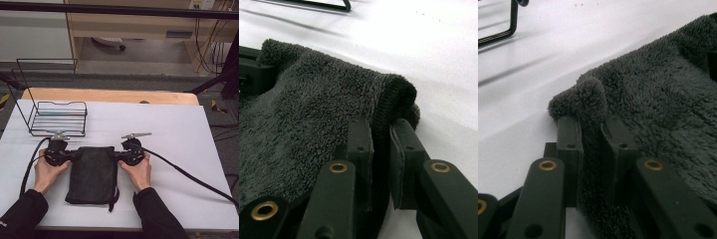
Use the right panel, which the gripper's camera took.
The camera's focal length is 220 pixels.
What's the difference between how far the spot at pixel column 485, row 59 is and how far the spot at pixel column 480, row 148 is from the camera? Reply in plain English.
The spot at pixel column 485, row 59 is farther from the camera than the spot at pixel column 480, row 148 by 2.3 cm.
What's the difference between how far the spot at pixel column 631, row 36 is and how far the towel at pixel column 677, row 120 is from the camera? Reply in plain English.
The spot at pixel column 631, row 36 is farther from the camera than the towel at pixel column 677, row 120 by 6.8 cm.
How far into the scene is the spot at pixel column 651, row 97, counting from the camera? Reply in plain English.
The spot at pixel column 651, row 97 lies at roughly 11.0 cm from the camera.
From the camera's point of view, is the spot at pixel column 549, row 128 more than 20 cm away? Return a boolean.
False
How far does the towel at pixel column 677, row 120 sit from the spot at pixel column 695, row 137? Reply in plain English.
The segment joining the spot at pixel column 695, row 137 and the towel at pixel column 677, row 120 has a length of 1.1 cm.
